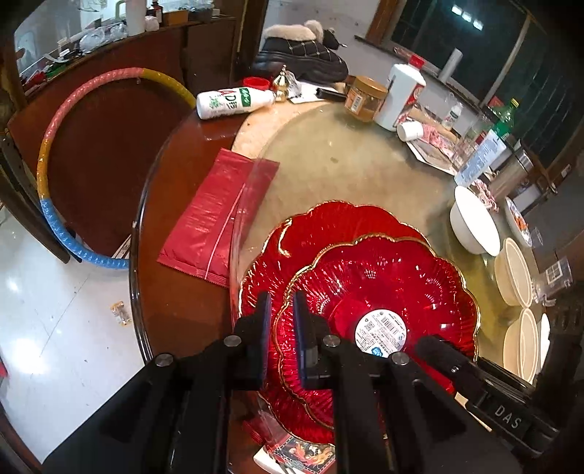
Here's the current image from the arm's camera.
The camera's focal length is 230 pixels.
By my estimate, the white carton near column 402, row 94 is 33.1 centimetres from the camera.
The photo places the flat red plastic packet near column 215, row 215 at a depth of 23.7 centimetres.
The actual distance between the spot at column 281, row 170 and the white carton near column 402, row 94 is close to 30.7 centimetres.
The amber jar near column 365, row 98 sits 34.8 centimetres from the camera.
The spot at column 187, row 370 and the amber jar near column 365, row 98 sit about 46.6 centimetres from each other.
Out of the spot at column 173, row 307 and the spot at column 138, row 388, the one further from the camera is the spot at column 173, row 307.
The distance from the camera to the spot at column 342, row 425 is 4.3 centimetres.
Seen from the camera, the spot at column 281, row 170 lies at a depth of 30.4 centimetres.
